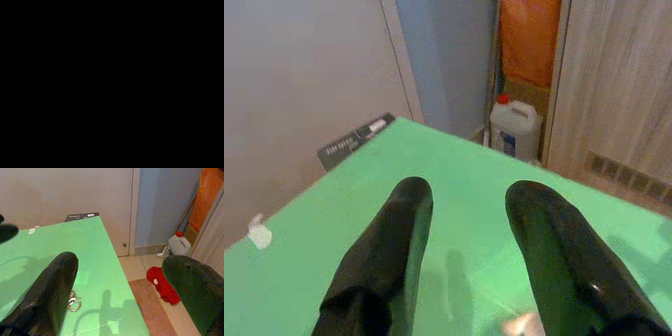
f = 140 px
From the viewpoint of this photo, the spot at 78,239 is 443 mm away.
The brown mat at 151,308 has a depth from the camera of 833 mm.
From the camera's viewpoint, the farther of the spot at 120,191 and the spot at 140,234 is the spot at 140,234.
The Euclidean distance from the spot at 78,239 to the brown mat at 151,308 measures 639 mm.
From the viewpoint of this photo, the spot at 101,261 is 360 mm away.
